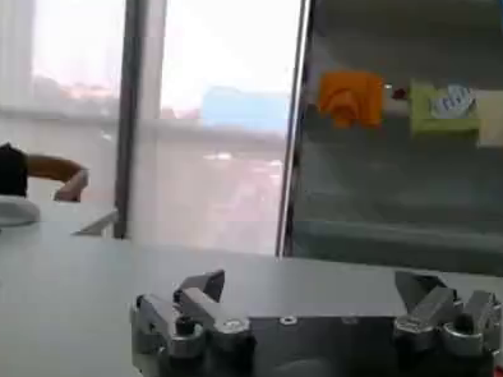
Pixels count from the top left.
Give me the width of the cloth at pixel (351, 87), please. Give it in cm. 16.9 cm
Along the viewing direction, how far away is the cloth at pixel (351, 87) in cm? 115.6 cm
